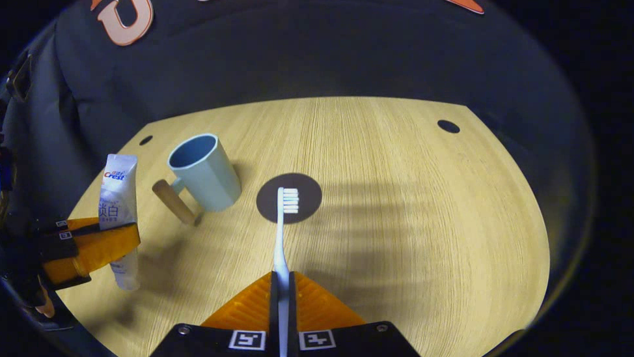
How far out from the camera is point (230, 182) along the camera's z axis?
252mm

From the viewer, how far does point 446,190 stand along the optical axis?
0.261 metres

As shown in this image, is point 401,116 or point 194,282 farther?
point 401,116

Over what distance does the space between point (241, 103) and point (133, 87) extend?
39.7 cm

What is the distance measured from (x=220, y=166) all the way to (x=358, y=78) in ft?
1.271

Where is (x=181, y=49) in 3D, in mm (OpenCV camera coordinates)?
(-322, -389, 351)

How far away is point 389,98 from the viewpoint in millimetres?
473

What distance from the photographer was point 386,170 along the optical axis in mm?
298

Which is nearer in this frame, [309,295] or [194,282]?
[309,295]

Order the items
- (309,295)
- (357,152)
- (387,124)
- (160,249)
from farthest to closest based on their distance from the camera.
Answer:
(387,124)
(357,152)
(160,249)
(309,295)

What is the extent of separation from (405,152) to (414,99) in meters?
0.251

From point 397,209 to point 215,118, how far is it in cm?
49.2

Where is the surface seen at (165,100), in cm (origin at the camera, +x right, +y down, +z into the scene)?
(-47.4, -29.9, 50.3)

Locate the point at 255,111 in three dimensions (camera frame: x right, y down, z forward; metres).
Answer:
(-0.148, -0.194, 0.485)

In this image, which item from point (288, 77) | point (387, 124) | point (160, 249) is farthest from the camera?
point (288, 77)

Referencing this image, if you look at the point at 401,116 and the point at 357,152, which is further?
the point at 401,116

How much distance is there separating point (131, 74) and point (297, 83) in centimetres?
53.6

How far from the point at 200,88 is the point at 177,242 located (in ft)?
1.590

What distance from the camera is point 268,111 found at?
1.548ft

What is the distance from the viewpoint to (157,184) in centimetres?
17.7

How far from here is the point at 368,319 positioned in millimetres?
155

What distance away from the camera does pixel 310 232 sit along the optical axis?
0.769 ft

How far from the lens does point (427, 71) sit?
0.370 metres
